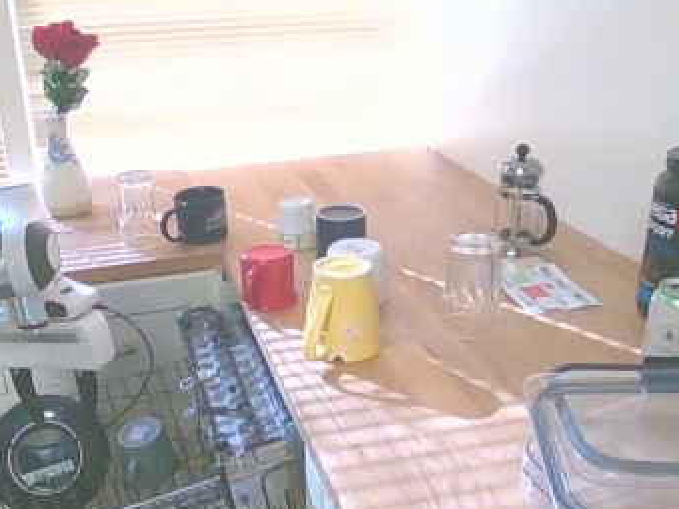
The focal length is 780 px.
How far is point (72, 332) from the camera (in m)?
1.046
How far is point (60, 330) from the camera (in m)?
1.053
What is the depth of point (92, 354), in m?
1.040
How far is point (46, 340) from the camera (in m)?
1.065
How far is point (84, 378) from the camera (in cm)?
107.3
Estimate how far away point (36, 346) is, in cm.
107.5
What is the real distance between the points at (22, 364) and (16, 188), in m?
0.262
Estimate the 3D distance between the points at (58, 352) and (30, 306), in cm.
7.9
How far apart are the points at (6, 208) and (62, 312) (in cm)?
15.1
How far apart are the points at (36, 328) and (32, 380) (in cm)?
11.2
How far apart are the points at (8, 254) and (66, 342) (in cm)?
18.0
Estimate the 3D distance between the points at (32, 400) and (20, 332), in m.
0.110
